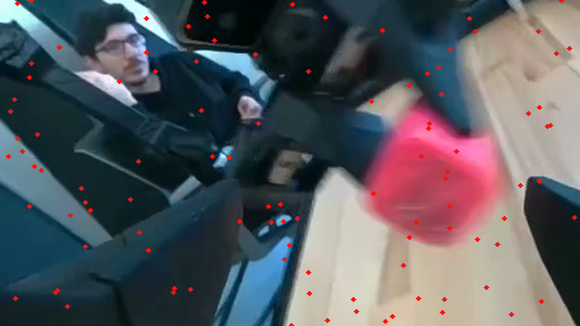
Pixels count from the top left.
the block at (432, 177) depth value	12.8 centimetres
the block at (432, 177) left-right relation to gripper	right
